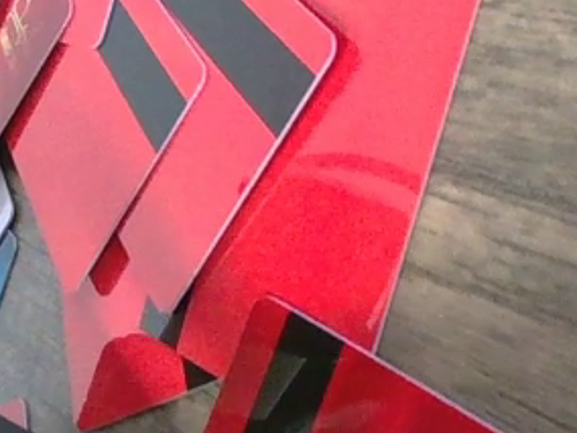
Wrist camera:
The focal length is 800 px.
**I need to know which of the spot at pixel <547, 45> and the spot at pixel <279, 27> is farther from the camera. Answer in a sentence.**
The spot at pixel <279, 27> is the farther one.

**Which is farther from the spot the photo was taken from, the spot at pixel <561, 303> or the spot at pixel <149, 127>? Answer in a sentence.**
The spot at pixel <149, 127> lies farther out.

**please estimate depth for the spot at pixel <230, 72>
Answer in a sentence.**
I'd estimate 130 mm.

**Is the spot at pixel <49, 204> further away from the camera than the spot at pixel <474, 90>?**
yep

